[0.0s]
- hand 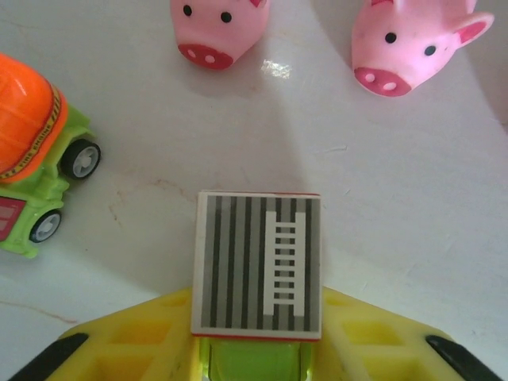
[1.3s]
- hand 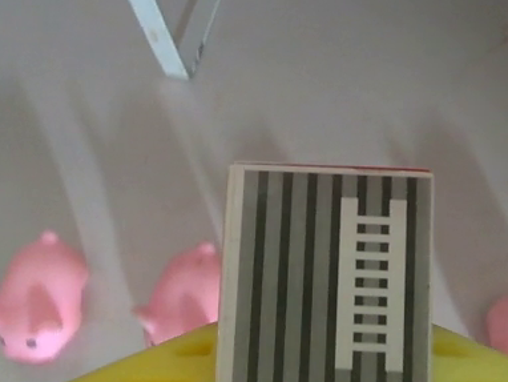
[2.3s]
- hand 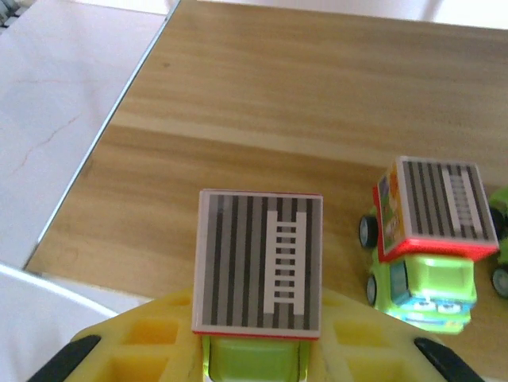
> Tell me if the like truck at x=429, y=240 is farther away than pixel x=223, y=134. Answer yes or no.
no
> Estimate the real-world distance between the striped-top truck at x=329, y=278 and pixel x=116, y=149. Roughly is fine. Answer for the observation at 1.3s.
Looks like 0.20 metres.
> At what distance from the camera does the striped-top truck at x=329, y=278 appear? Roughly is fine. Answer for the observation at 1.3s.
I'd estimate 0.06 metres.
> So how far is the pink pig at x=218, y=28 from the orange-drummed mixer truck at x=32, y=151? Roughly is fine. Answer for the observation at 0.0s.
0.06 metres
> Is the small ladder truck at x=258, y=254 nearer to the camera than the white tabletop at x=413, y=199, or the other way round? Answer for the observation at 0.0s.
The small ladder truck is closer.
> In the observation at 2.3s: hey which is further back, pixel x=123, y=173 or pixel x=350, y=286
Pixel x=123, y=173, I'd say.
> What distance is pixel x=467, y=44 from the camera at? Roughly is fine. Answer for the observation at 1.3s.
Pixel x=467, y=44 sits about 0.25 metres away.
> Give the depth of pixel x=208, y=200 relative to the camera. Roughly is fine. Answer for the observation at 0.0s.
It's about 0.06 metres away.
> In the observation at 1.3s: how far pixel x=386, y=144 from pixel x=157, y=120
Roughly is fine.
I get 0.11 metres.
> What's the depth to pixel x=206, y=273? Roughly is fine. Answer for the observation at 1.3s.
It's about 0.20 metres away.
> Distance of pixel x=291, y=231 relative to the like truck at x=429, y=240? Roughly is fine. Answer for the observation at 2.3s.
About 0.05 metres, straight-line.
